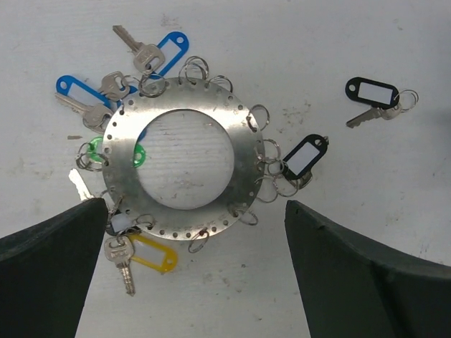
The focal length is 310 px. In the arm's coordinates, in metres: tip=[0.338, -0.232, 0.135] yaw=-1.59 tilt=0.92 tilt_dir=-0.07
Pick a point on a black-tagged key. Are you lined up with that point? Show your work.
Black-tagged key: at (301, 159)
Spot straight below the gripper: (192, 194)
Gap right in the image ≈ 0.095 m
Gap up in the image ≈ 0.031 m
Image right, in the arm's axes = (cos(yaw), sin(yaw)) = (cos(-1.59), sin(-1.59)) = (-0.019, -1.000)
Image up, in the arm's axes = (-sin(yaw), cos(yaw)) = (1.000, -0.019)
Move = gap right · image right + gap up · image up = 0.095 · (-0.019, -1.000) + 0.031 · (1.000, -0.019) = (0.029, -0.096) m
New position = tip + move = (0.338, -0.232) + (0.029, -0.096) = (0.367, -0.328) m
Distance to move = √(0.029² + (-0.096)²) = 0.100 m
Lined up (within 0.02 m)? 0.100 ≥ 0.02, so no
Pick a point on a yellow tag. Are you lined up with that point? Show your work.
Yellow tag: at (153, 253)
Spot straight below the gripper: (192, 194)
Gap right in the image ≈ -0.034 m
Gap up in the image ≈ -0.052 m
Image right, in the arm's axes = (cos(yaw), sin(yaw)) = (cos(-1.59), sin(-1.59)) = (-0.019, -1.000)
Image up, in the arm's axes = (-sin(yaw), cos(yaw)) = (1.000, -0.019)
Move = gap right · image right + gap up · image up = -0.034 · (-0.019, -1.000) + (-0.052) · (1.000, -0.019) = (-0.051, 0.035) m
New position = tip + move = (0.338, -0.232) + (-0.051, 0.035) = (0.287, -0.197) m
Distance to move = √((-0.051)² + 0.035²) = 0.062 m
Lined up (within 0.02 m)? 0.062 ≥ 0.02, so no
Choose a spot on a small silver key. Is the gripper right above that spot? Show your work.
Small silver key: at (111, 90)
Spot straight below the gripper: (192, 194)
Gap right in the image ≈ -0.071 m
Gap up in the image ≈ 0.090 m
Image right, in the arm's axes = (cos(yaw), sin(yaw)) = (cos(-1.59), sin(-1.59)) = (-0.019, -1.000)
Image up, in the arm's axes = (-sin(yaw), cos(yaw)) = (1.000, -0.019)
Move = gap right · image right + gap up · image up = -0.071 · (-0.019, -1.000) + 0.090 · (1.000, -0.019) = (0.091, 0.069) m
New position = tip + move = (0.338, -0.232) + (0.091, 0.069) = (0.429, -0.163) m
Distance to move = √(0.091² + 0.069²) = 0.114 m
Lined up (within 0.02 m)? 0.114 ≥ 0.02, so no
